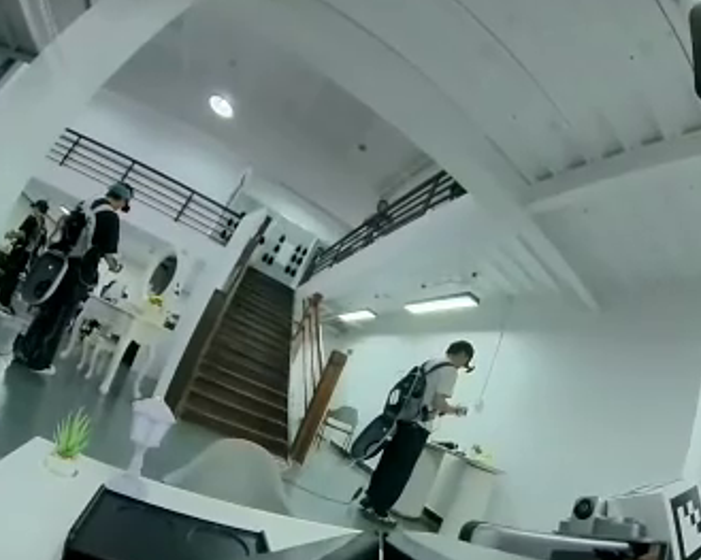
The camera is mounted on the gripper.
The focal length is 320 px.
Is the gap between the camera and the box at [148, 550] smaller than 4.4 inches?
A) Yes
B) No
B) No
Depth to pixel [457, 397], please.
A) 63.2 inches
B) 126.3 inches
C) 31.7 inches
B) 126.3 inches
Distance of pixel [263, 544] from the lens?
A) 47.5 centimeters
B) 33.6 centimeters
B) 33.6 centimeters
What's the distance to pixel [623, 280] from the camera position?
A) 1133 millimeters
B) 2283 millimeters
B) 2283 millimeters
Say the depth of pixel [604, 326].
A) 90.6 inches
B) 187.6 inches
A) 90.6 inches
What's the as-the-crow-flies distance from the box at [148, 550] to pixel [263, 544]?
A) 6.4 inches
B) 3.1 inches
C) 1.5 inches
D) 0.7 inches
A) 6.4 inches
